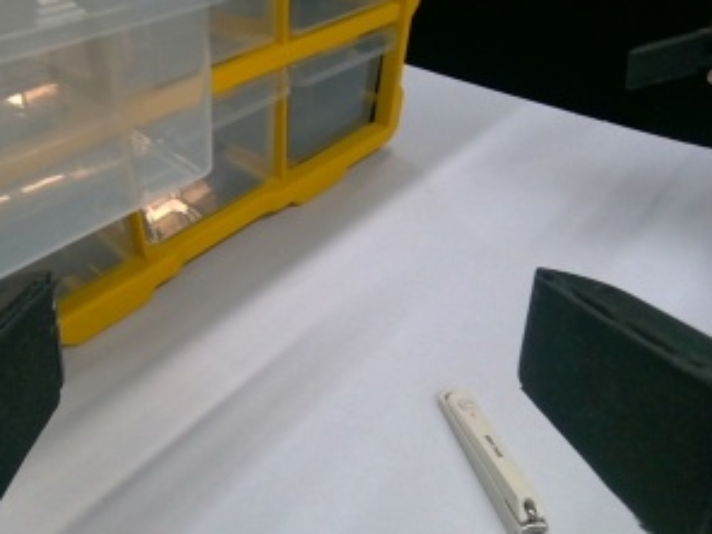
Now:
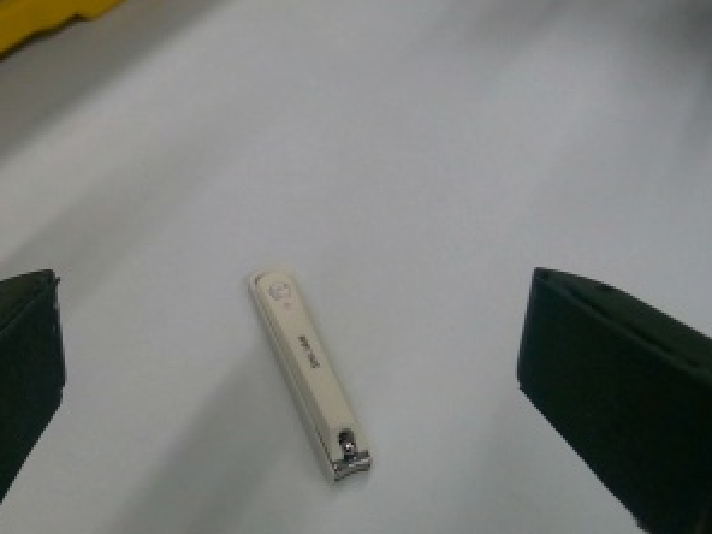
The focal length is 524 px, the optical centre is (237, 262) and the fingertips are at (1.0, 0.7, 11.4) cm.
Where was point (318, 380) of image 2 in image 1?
[504, 465]
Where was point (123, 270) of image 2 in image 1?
[347, 381]
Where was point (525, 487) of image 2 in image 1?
out of view
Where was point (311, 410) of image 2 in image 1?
[499, 484]
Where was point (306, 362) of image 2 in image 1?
[493, 452]
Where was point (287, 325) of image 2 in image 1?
[475, 428]
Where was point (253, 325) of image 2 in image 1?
[445, 427]
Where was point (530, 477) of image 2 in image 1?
out of view
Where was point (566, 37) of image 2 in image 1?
[658, 234]
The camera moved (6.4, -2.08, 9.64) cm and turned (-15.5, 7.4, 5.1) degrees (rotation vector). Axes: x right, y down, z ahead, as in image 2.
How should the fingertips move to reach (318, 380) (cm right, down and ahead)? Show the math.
Same point in image 1: (504, 465)
Lens distortion: small
Corrected for the turn = (504, 465) rotated by (15.5, -7.4, -5.1) degrees = (420, 289)
Disparity in x = 420 − 318 = 102 px
Pixels from centre = 420 − 237 = 183 px
Depth = (focal length × move right − pixels from centre × move ahead) ÷ disparity = (524 × 6.4 − 183 × 9.64) ÷ 102 = (3353.6 − 1764.12) ÷ 102 = 1589.48 ÷ 102 = 15.6 cm
Right of the camera = (x − centre x) × depth ÷ focal length = (318 − 237) × 15.6 ÷ 524 = 2.4 cm
Down from the camera = (y − centre y) × depth ÷ focal length = (380 − 262) × 15.6 ÷ 524 = 3.5 cm
Offset = (right, down, depth) − fingertips = (2.4, 3.5, 15.6) − (1.0, 0.7, 11.4) = (1.4, 2.8, 4.2) cm
Would closing now pinch that exact spot? no
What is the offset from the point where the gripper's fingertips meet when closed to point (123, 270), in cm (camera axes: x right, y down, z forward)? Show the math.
Same point in image 1: (347, 381)
Lens distortion: small
Corrected for the turn = (347, 381) rotated by (15.5, -7.4, -5.1) degrees = (279, 230)
Disparity in x = 279 − 123 = 156 px
Pixels from centre = 279 − 237 = 42 px
Depth = (focal length × move right − pixels from centre × move ahead) ÷ disparity = (524 × 6.4 − 42 × 9.64) ÷ 156 = (3353.6 − 404.88) ÷ 156 = 2948.72 ÷ 156 = 18.9 cm
Right of the camera = (x − centre x) × depth ÷ focal length = (123 − 237) × 18.9 ÷ 524 = -4.1 cm
Down from the camera = (y − centre y) × depth ÷ focal length = (270 − 262) × 18.9 ÷ 524 = 0.3 cm
Offset = (right, down, depth) − fingertips = (-4.1, 0.3, 18.9) − (1.0, 0.7, 11.4) = (-5.1, -0.4, 7.5) cm
Would closing now pinch that exact spot? no
